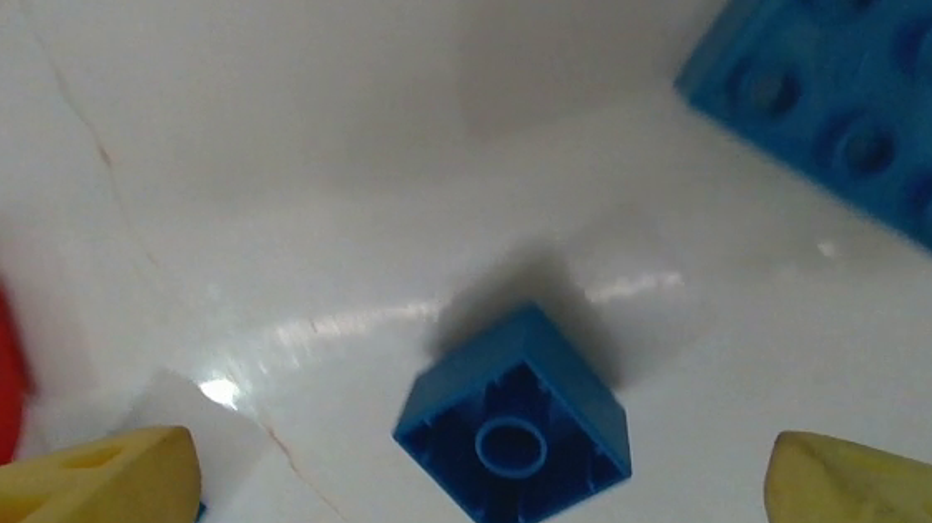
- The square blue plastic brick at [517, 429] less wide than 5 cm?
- Yes
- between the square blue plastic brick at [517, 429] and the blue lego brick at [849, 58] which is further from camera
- I think the square blue plastic brick.
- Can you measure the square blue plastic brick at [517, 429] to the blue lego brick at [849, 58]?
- Roughly 8.3 cm.
